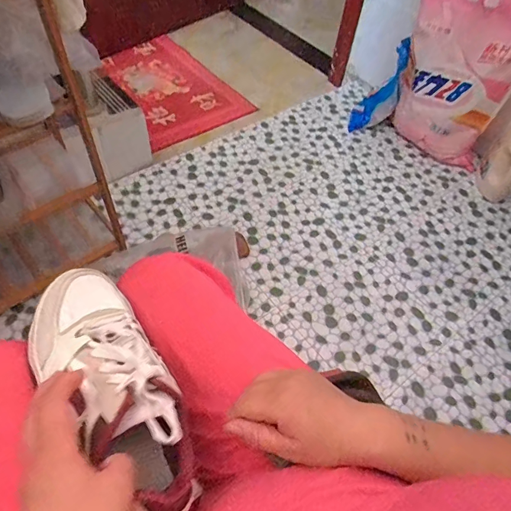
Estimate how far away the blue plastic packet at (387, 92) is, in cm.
132.1
